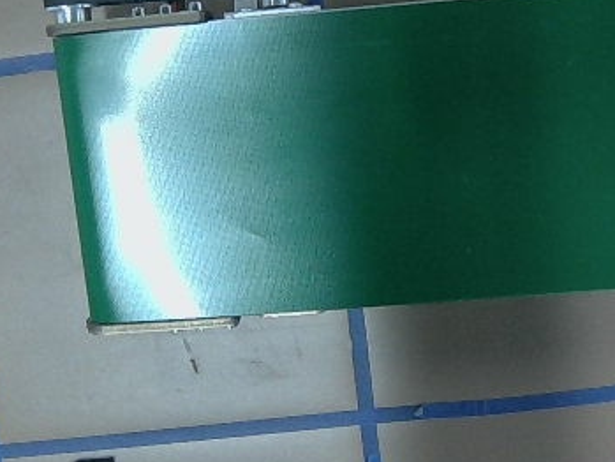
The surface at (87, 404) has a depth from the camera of 0.52 m.
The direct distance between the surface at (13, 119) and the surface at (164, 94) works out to 0.13 m.
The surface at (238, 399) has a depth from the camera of 0.51 m.
